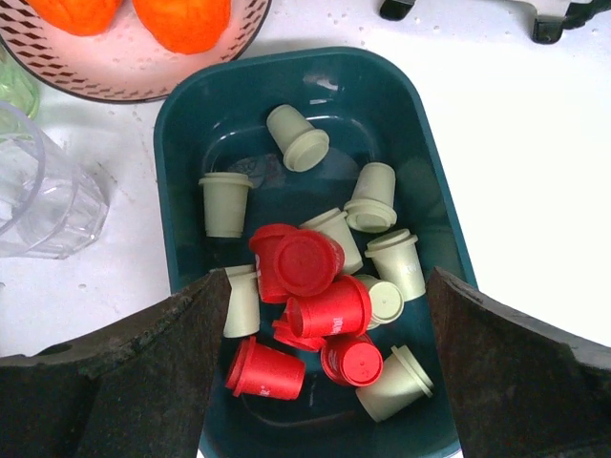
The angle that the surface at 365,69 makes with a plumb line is 11°.
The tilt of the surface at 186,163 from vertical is 7°.
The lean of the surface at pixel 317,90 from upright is 7°.
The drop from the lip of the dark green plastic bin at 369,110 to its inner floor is 2.4in.
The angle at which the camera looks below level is 77°.
